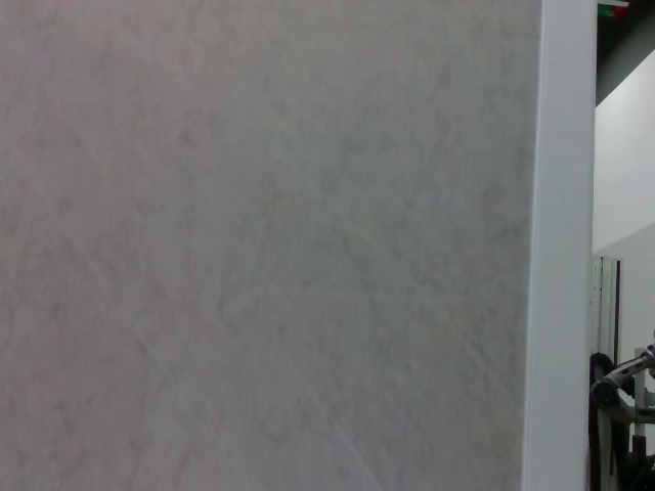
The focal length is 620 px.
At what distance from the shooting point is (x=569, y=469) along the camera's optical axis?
23.06 inches

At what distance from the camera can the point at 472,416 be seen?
1.981 ft

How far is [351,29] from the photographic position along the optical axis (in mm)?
675

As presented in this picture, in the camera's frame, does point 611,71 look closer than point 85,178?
No

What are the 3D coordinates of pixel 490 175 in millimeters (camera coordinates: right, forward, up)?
(164, 651, 75)

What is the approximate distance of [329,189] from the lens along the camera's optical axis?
646 millimetres

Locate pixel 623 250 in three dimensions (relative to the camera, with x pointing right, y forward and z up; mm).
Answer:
(1555, 3363, -17)

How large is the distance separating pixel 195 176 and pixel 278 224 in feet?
0.329

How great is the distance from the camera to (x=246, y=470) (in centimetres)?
59.1

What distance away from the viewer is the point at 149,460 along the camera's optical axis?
0.592 metres

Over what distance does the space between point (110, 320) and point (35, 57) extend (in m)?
0.294

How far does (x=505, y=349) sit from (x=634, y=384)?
1.499 meters

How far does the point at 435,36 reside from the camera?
0.676 m

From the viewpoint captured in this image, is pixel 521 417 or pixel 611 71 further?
pixel 611 71

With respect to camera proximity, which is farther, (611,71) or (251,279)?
(611,71)

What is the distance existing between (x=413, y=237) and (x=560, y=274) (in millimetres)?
149

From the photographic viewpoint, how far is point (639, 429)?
6.139ft

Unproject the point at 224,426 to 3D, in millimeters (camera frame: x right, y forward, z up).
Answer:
(-105, 598, -172)

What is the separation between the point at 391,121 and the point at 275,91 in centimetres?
12.7

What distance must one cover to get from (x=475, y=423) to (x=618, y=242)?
123.82 inches

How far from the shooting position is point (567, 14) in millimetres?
671
